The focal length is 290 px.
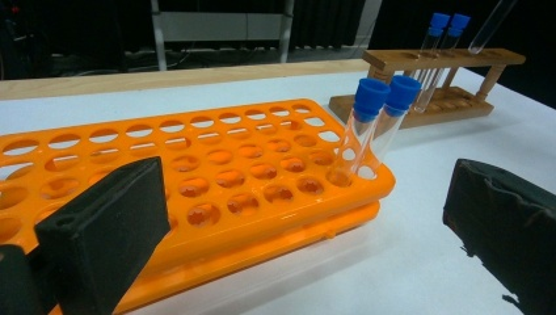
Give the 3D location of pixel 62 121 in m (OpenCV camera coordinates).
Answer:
(-0.213, -0.036, 0.279)

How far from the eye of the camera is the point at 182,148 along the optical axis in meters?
0.20

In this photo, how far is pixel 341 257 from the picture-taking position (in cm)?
19.9

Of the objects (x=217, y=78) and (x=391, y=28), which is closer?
(x=217, y=78)

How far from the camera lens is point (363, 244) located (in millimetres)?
210

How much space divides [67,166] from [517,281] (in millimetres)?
214

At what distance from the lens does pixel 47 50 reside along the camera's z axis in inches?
62.23

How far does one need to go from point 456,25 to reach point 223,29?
1.56 meters

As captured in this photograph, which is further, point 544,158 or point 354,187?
point 544,158

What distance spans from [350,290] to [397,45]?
1.45 meters

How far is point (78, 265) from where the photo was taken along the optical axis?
5.6cm

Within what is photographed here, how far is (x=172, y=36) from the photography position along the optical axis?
1557mm

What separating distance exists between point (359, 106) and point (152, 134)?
0.14 meters

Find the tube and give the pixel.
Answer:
(489,26)

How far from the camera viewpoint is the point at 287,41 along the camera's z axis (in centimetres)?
179.3

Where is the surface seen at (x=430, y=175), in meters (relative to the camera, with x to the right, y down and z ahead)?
(0.153, 0.017, 0.285)

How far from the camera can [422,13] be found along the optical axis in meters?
1.22

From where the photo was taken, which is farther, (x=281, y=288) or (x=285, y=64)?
(x=285, y=64)
